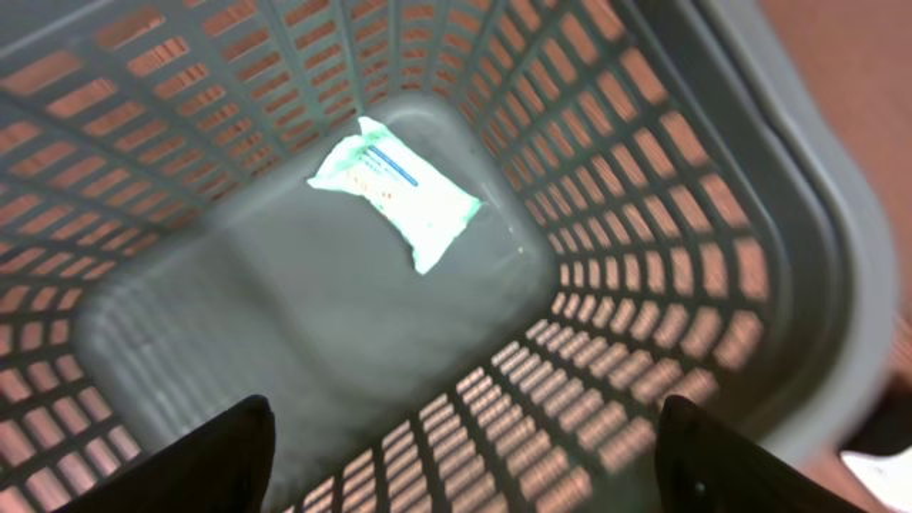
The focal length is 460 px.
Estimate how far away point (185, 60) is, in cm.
21.0
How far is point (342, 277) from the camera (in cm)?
38.9
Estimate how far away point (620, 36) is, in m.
0.21
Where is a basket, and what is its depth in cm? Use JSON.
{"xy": [666, 265], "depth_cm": 27.1}
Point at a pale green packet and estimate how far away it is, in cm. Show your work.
Location: (372, 168)
Endpoints: (337, 146), (452, 239)
Span in pixels = √((452 - 337)² + (239 - 146)²) = 148 px
Real span ≈ 11.9 cm
Distance = focal length · real span / span in pixels = 460 · 11.9 / 148 = 37.0 cm
